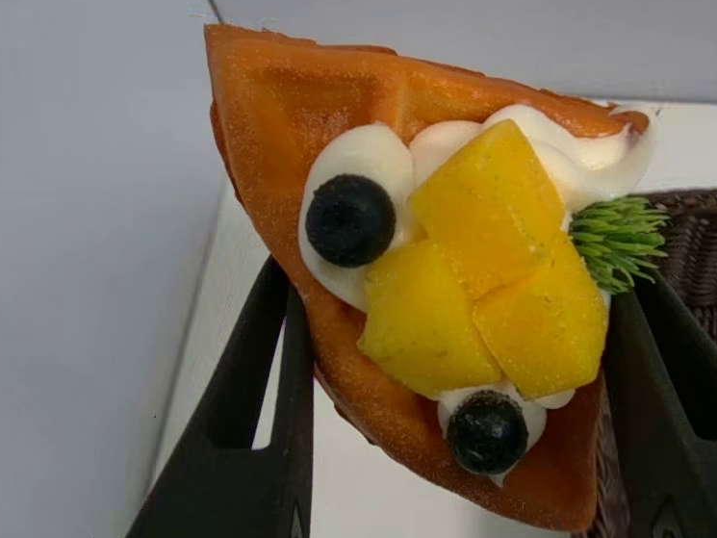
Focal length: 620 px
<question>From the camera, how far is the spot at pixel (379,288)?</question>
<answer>It's about 3.9 inches away.</answer>
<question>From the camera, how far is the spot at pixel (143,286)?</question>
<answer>It's about 16.2 inches away.</answer>
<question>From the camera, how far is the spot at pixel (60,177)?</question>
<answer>It's about 12.7 inches away.</answer>
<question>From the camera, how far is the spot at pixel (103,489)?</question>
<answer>It's about 15.1 inches away.</answer>
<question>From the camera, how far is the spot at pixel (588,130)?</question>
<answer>It's about 4.2 inches away.</answer>
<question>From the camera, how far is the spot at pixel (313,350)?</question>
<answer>It's about 4.5 inches away.</answer>
